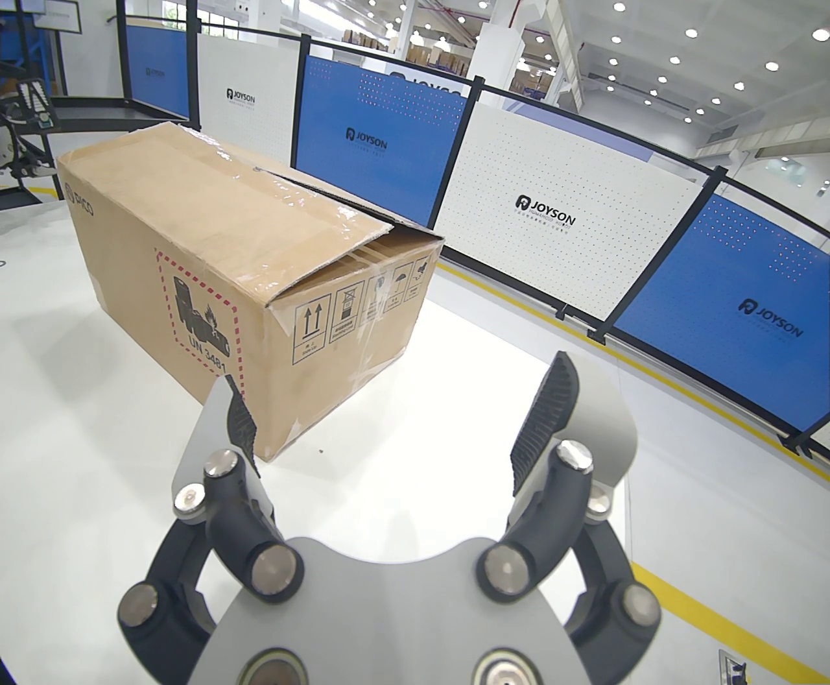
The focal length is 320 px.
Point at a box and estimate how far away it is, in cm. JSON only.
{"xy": [213, 259], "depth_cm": 19.0}
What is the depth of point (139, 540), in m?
0.21
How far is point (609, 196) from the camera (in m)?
1.91
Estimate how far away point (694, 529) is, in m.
1.15
